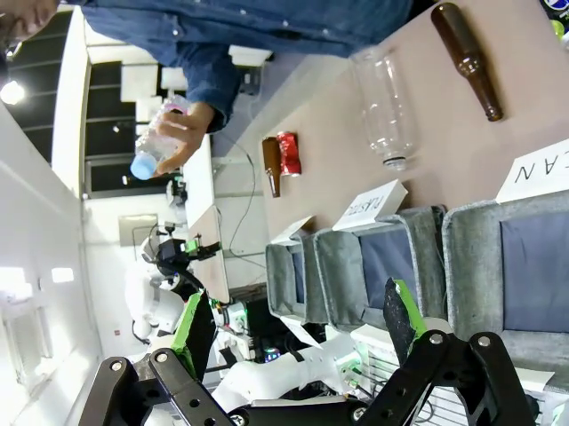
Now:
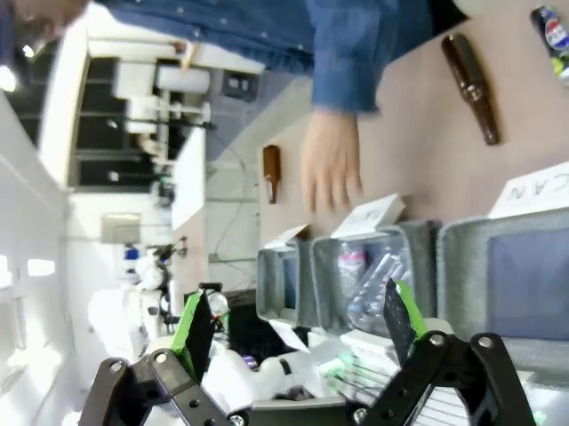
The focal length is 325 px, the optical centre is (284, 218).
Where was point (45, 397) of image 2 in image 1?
[75, 402]
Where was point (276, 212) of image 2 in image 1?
[281, 205]
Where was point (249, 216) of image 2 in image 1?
[261, 210]
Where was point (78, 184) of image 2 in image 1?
[92, 190]
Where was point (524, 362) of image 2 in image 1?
[539, 358]
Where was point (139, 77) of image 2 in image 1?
[142, 79]
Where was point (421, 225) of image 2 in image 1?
[424, 213]
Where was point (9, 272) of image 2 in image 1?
[28, 284]
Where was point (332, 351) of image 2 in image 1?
[348, 344]
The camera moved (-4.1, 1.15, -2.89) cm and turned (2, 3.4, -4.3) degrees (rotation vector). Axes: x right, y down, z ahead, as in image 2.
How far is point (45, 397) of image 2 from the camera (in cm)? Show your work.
Same point in image 1: (75, 402)
Lens distortion: too large to triangulate
Estimated depth ≈ 275.6 cm
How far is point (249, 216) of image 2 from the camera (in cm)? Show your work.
Same point in image 1: (261, 210)
Lens distortion: small
Without the rotation = (261, 210) rotated by (-2, -3.4, 4.3) degrees = (242, 219)
Disparity in x = 242 - 249 = -7 px, too small to triangulate
Estimated depth ≈ 248.2 cm
